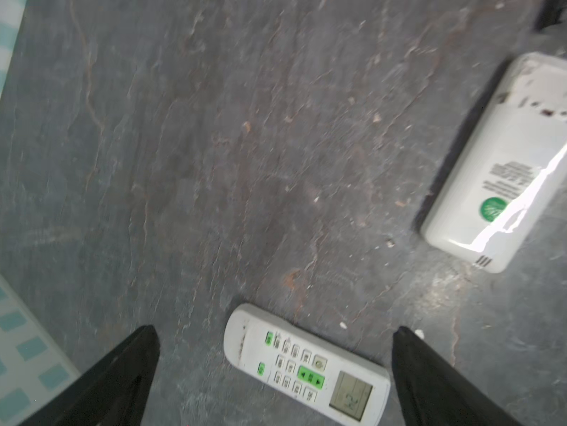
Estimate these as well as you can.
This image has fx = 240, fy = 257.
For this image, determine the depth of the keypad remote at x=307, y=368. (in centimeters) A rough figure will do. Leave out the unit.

21

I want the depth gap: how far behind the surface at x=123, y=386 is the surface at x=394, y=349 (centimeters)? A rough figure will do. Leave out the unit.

2

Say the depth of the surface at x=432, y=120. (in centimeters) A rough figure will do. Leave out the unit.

18

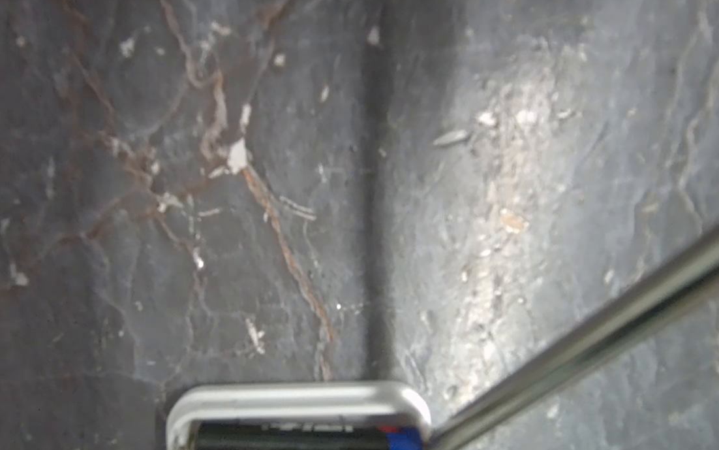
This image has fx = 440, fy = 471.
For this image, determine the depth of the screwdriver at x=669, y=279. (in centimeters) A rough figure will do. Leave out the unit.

10

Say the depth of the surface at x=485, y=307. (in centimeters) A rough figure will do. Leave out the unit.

9

